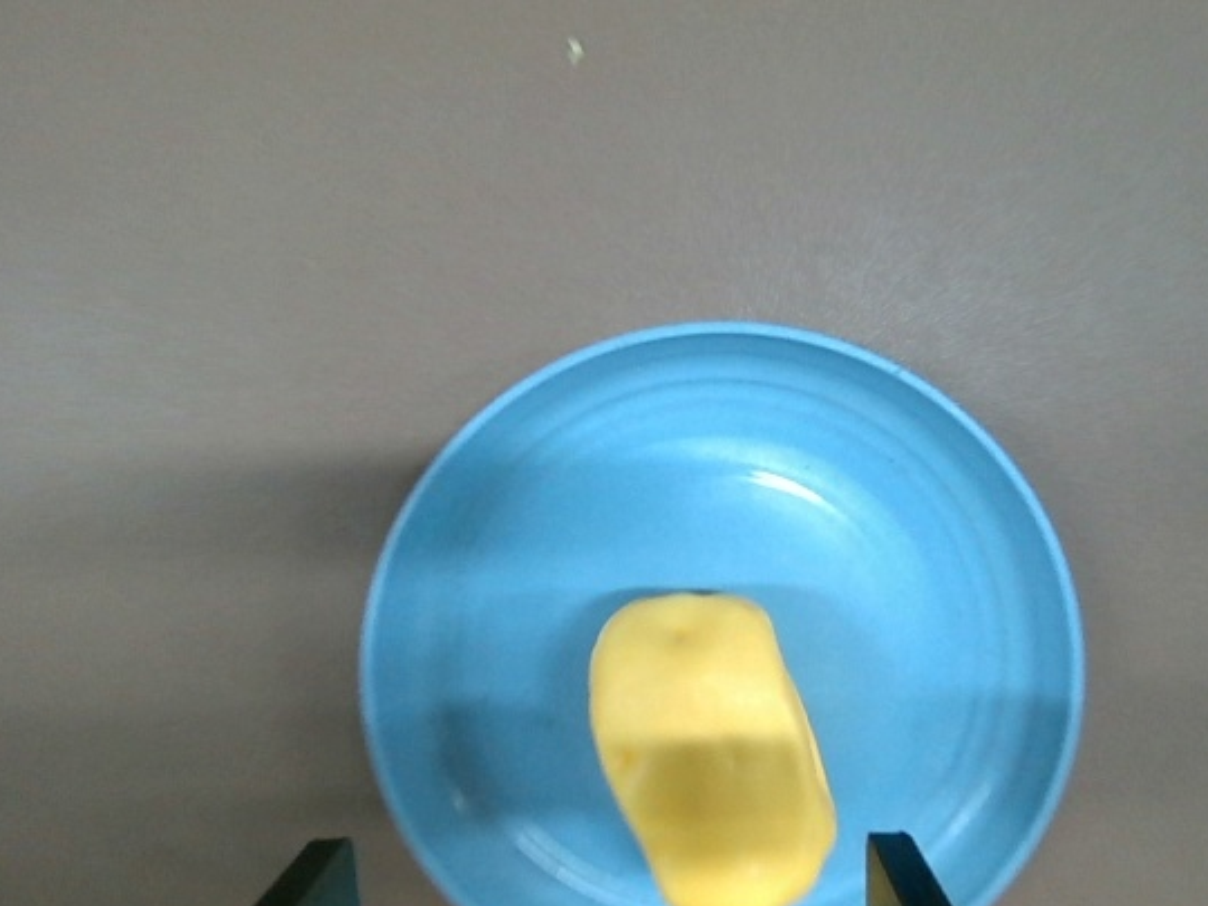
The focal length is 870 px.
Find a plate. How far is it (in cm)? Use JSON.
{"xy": [770, 464], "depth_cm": 24.7}
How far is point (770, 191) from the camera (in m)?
0.24
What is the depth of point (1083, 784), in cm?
26.2
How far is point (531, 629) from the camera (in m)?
0.26
